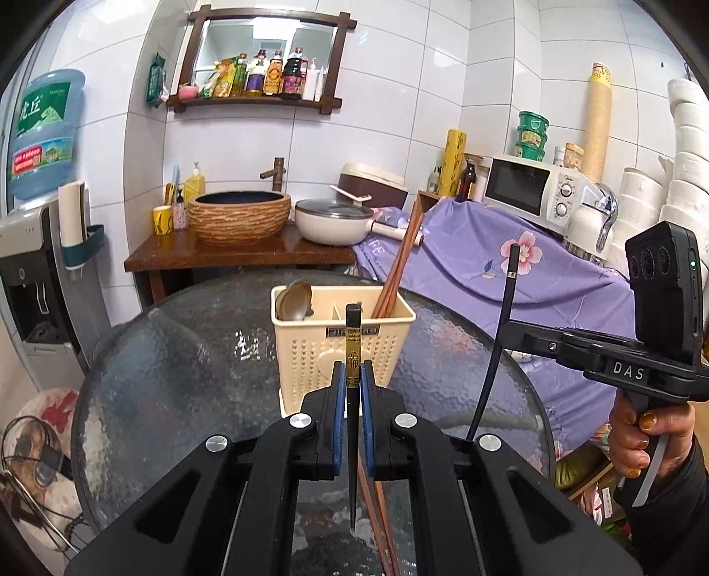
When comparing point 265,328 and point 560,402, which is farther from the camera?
point 560,402

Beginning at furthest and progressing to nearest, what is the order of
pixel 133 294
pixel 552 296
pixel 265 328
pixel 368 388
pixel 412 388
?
pixel 133 294, pixel 552 296, pixel 265 328, pixel 412 388, pixel 368 388

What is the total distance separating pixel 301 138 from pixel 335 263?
25.44 inches

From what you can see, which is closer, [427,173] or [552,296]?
[552,296]

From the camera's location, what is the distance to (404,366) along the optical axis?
17.17 inches

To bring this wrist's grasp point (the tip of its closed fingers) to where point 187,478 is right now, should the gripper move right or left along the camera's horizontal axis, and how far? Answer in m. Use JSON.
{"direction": "left", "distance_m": 0.045}

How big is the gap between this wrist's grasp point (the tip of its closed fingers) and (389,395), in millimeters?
37

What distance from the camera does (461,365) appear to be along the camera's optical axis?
45.3cm

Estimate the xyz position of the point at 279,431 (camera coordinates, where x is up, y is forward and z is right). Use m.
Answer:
(-0.041, 0.075, -0.023)

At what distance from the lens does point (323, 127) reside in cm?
105.9

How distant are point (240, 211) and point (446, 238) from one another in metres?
0.752

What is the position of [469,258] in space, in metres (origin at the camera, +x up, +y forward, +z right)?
(0.143, 0.922, 0.421)

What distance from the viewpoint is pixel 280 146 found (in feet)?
3.426

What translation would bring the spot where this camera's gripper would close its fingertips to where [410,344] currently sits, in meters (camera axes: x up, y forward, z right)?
(-0.052, 0.362, 0.103)

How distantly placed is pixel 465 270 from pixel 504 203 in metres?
0.383

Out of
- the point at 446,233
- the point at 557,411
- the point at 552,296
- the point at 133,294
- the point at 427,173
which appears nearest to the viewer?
the point at 557,411

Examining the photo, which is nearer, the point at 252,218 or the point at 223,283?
the point at 223,283

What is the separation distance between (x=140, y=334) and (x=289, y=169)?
97.8 cm

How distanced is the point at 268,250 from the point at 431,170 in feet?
3.339

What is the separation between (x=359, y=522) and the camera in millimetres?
204

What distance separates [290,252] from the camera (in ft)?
2.725

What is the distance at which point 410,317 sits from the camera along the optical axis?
27.8cm

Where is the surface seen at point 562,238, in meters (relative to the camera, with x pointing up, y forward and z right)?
(0.207, 0.725, 0.725)

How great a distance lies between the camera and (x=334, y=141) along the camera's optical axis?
110.8 centimetres

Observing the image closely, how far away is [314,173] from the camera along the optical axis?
3.803 feet

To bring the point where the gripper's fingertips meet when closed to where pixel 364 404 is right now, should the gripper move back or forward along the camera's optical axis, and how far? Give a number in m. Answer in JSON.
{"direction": "back", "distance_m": 0.039}

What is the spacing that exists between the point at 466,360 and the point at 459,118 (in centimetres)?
141.0
